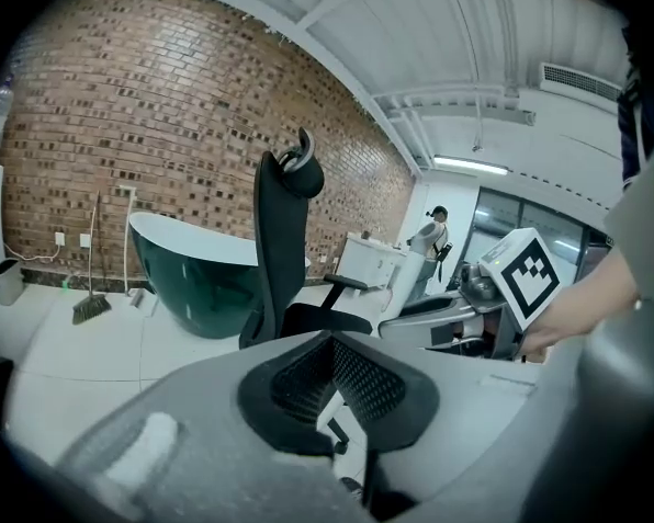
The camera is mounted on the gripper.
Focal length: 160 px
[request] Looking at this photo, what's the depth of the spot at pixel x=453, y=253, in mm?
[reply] 2699 millimeters
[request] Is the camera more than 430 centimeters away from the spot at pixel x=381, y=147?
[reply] No
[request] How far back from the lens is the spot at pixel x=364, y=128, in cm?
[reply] 169.1 centimeters
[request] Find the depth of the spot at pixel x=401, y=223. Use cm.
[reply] 334.9 centimeters
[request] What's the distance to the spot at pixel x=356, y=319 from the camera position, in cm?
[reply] 85.6 centimeters
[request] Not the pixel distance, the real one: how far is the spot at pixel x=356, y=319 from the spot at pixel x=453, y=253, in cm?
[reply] 294.3 centimeters
